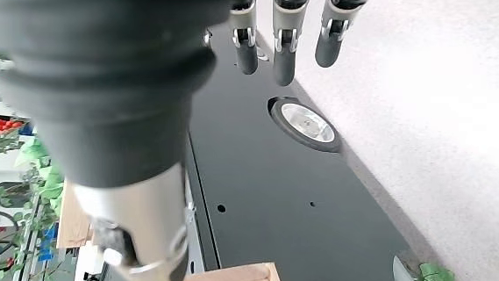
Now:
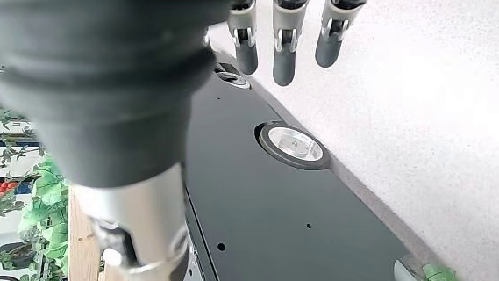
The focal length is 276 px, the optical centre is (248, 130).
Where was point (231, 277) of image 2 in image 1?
[228, 240]
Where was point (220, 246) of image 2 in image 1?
[220, 207]
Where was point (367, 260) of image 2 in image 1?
[367, 248]
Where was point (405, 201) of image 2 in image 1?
[414, 197]
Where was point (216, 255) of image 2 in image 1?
[214, 217]
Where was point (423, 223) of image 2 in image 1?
[429, 221]
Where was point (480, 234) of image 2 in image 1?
[489, 241]
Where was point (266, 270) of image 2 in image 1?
[264, 240]
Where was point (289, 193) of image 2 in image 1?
[296, 169]
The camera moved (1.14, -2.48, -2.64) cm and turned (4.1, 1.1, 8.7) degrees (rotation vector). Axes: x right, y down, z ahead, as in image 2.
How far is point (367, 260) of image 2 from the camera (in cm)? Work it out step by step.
Same point in image 1: (367, 248)
Lens distortion: small
Corrected for the turn = (367, 248) rotated by (-4.1, -1.1, -8.7) degrees = (383, 251)
Shift in x = 383 - 367 = 16 px
Pixels from centre = 383 - 248 = 135 px
Depth = (focal length * move right - pixels from centre * move ahead) / shift = (276 * 1.14 - 135 * (-2.64)) / 16 = (314.64 - (-356.4)) / 16 = 671.04 / 16 = 41.9 cm
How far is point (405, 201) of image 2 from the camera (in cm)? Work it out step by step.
Same point in image 1: (414, 197)
Lens distortion: small
Corrected for the turn = (414, 197) rotated by (-4.1, -1.1, -8.7) degrees = (419, 191)
Shift in x = 419 - 405 = 14 px
Pixels from centre = 419 - 248 = 171 px
Depth = (focal length * move right - pixels from centre * move ahead) / shift = (276 * 1.14 - 171 * (-2.64)) / 14 = (314.64 - (-451.44)) / 14 = 766.08 / 14 = 54.7 cm
